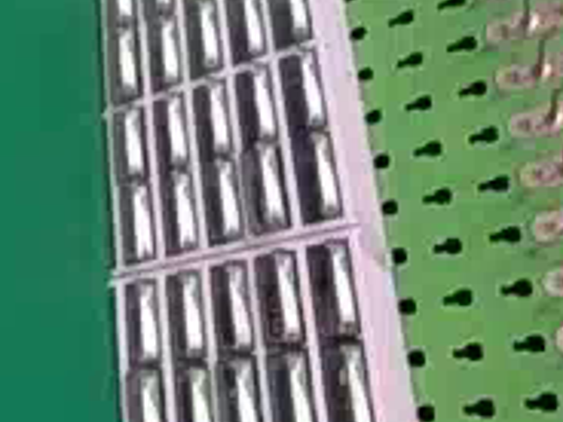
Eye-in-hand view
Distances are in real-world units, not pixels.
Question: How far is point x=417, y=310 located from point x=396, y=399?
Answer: Roughly 12.5 centimetres in a straight line.

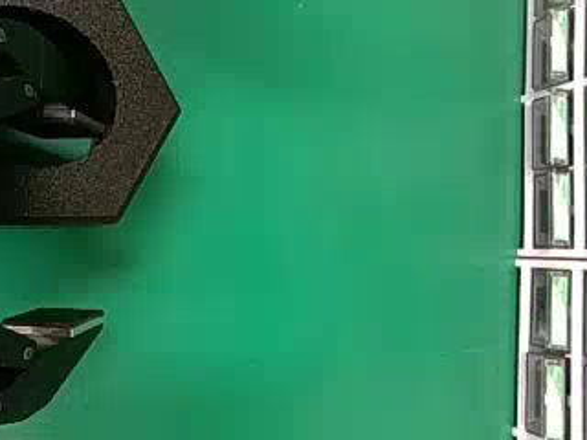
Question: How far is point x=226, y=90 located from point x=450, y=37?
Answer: Roughly 22.8 centimetres in a straight line.

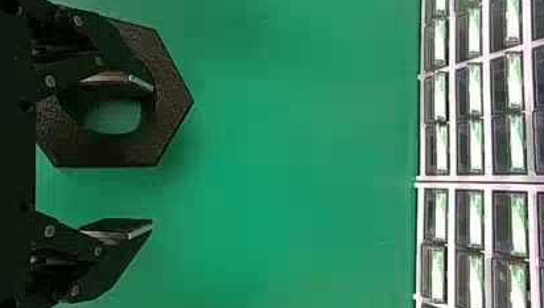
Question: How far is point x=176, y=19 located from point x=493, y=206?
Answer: Roughly 41.3 centimetres in a straight line.

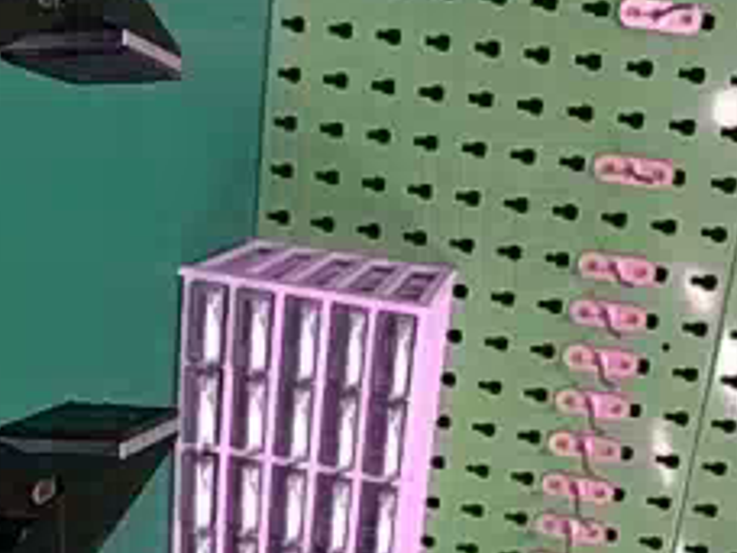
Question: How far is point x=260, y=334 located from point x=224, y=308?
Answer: Roughly 3.9 centimetres in a straight line.

